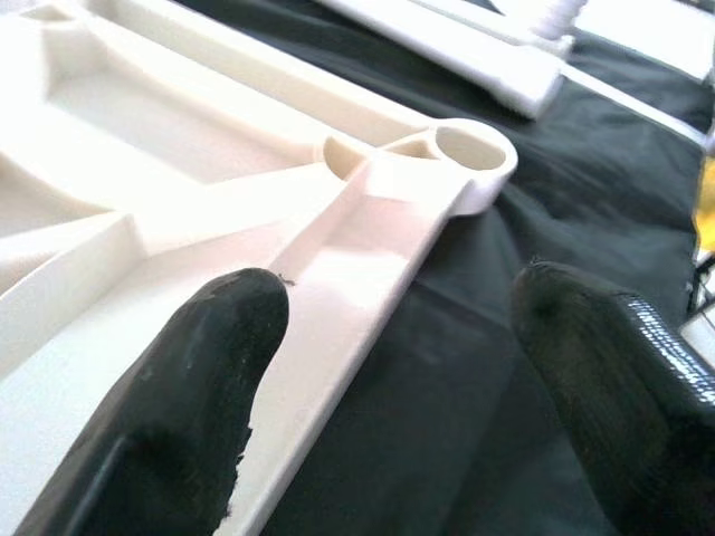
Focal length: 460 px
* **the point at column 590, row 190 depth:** 30.0 centimeters.
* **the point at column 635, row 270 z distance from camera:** 26.4 centimeters.
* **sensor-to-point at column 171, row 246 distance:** 18.8 centimeters.
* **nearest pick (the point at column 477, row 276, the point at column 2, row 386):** The point at column 2, row 386.
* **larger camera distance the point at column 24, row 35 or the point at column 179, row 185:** The point at column 24, row 35.
